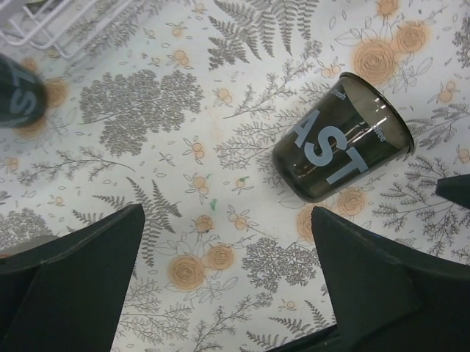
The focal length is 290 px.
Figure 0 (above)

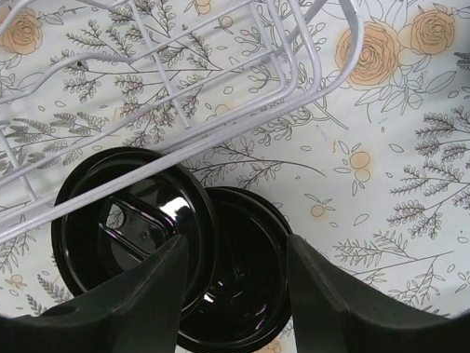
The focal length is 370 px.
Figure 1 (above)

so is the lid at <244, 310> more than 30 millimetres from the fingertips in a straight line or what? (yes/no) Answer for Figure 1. Yes.
